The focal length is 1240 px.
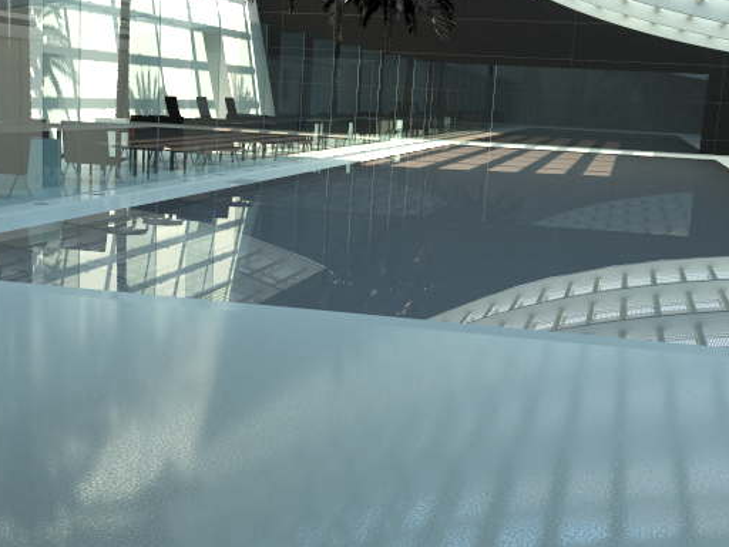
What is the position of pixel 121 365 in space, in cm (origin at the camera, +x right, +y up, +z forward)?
(-128, -48, 649)

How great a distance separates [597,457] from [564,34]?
135ft

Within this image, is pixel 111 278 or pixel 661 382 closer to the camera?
pixel 661 382

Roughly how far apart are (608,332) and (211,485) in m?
4.60

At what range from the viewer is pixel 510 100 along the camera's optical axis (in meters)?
44.3

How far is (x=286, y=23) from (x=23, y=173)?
3318cm

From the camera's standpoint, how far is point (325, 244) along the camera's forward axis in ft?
41.7

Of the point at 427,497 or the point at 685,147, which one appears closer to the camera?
the point at 427,497

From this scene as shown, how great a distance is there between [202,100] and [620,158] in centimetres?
2009

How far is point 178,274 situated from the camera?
10121 mm

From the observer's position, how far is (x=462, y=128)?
44779 millimetres

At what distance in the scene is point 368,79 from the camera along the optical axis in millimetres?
33834

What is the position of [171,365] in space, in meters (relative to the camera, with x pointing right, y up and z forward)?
(-1.03, -0.49, 6.56)

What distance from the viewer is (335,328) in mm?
7900

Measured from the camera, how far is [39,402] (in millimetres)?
5628

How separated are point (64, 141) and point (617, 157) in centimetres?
2605

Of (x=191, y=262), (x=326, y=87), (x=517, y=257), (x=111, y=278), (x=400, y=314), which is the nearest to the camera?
(x=400, y=314)

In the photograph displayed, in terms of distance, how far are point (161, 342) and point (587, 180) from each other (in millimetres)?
20126

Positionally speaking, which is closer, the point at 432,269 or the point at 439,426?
the point at 439,426

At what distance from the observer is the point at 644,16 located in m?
38.0

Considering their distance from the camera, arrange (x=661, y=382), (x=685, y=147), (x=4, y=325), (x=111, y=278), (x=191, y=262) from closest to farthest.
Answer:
1. (x=661, y=382)
2. (x=4, y=325)
3. (x=111, y=278)
4. (x=191, y=262)
5. (x=685, y=147)

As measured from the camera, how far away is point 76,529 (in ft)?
13.2

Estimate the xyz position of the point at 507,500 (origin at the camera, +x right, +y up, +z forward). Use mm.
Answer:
(536, -852, 4626)
